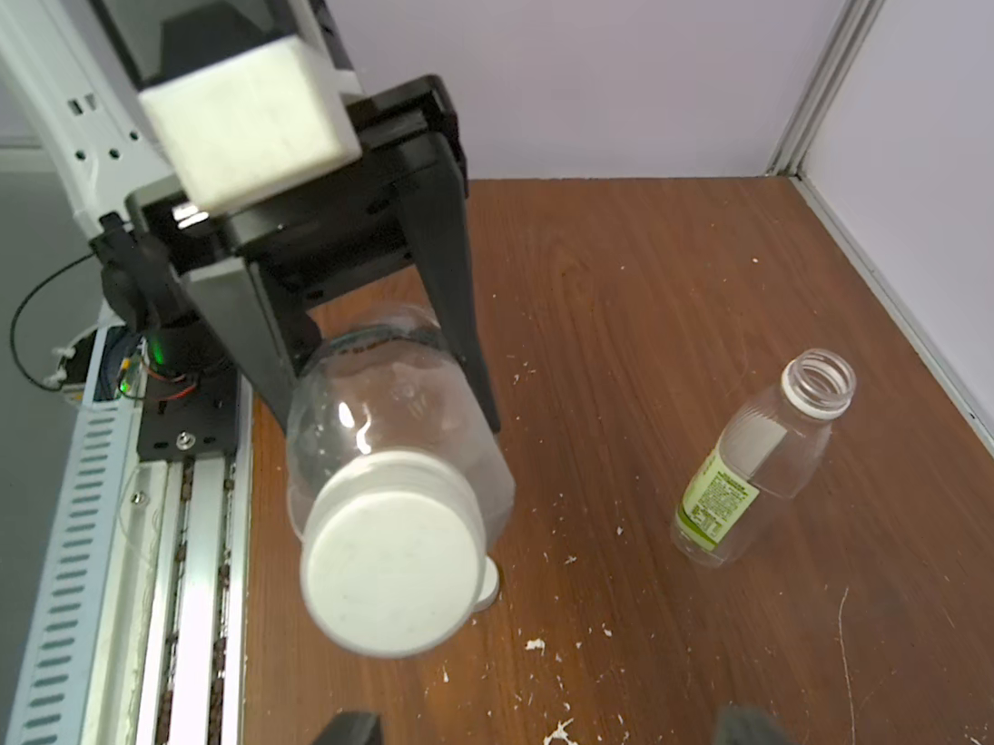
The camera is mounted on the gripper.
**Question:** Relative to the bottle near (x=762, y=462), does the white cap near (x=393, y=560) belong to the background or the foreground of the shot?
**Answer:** The foreground.

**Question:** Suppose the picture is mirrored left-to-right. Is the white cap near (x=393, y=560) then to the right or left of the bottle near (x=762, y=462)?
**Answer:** Right.

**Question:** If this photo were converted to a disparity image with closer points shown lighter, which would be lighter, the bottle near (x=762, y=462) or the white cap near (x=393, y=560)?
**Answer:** The white cap.

